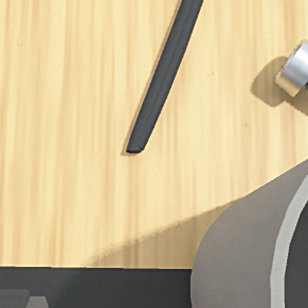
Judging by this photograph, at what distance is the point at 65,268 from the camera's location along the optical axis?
21.7cm

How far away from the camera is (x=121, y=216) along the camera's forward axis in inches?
8.81

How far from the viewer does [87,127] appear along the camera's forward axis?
23.2 cm

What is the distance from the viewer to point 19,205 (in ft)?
0.725

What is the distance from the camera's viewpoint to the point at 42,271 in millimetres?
216

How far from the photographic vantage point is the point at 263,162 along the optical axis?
235 mm

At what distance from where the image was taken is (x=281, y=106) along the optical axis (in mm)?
242

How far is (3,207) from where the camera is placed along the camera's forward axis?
22.0cm
